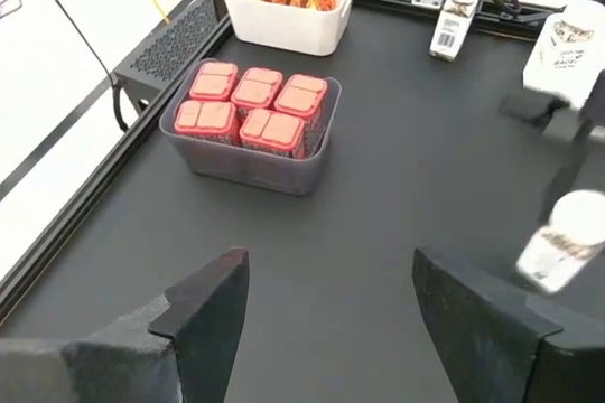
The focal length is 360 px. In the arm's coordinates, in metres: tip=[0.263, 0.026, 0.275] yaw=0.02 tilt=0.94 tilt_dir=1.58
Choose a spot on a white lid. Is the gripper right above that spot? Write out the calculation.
White lid: at (588, 213)
Going straight down, the gripper lands at: (305, 390)
Gap right in the image ≈ 0.226 m
Gap up in the image ≈ 0.109 m
Image right, in the arm's axes = (cos(yaw), sin(yaw)) = (cos(0.02), sin(0.02)) = (1.000, 0.020)
Image up, in the arm's axes = (-sin(yaw), cos(yaw)) = (-0.020, 1.000)
Move = gap right · image right + gap up · image up = 0.226 · (1.000, 0.020) + 0.109 · (-0.020, 1.000) = (0.224, 0.114) m
Target = tip + move = (0.263, 0.026) + (0.224, 0.114) = (0.487, 0.140) m
Distance to move = √(0.224² + 0.114²) = 0.251 m
Lined up (within 0.02 m)? 0.251 ≥ 0.02, so no
